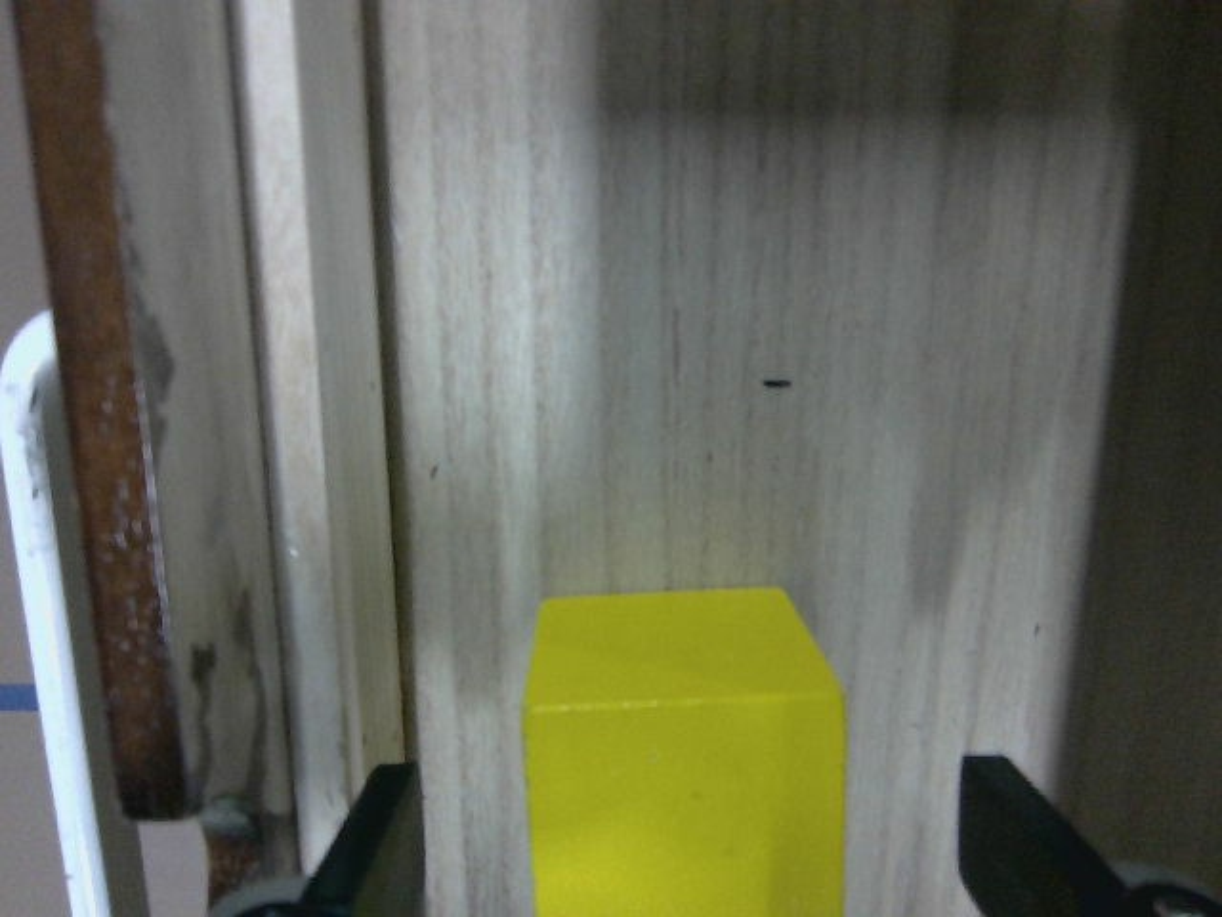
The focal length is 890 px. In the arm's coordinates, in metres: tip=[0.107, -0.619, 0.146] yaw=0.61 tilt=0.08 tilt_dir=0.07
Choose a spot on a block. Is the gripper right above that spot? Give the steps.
Block: at (686, 755)
Spot straight below the gripper: (684, 779)
Error right in the picture ≈ -0.002 m
Error up in the picture ≈ 0.018 m
Picture right, in the arm's axes = (cos(yaw), sin(yaw)) = (cos(0.61), sin(0.61)) = (0.820, 0.573)
Picture up, in the arm's axes = (-sin(yaw), cos(yaw)) = (-0.573, 0.820)
Move = error right × picture right + error up × picture up = -0.002 × (0.820, 0.573) + 0.018 × (-0.573, 0.820) = (-0.012, 0.014) m
Goal = tip + move = (0.107, -0.619) + (-0.012, 0.014) = (0.095, -0.605) m
Length of the move = √((-0.012)² + 0.014²) = 0.018 m
Lined up (within 0.02 m)? 0.018 < 0.02, so yes
